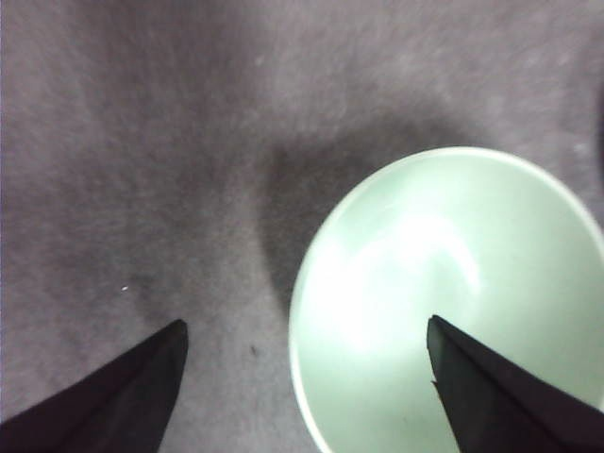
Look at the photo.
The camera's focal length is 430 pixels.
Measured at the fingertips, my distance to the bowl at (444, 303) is 10.7 centimeters.
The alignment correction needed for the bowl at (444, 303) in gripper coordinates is 6.4 centimeters to the right and 3.7 centimeters down.
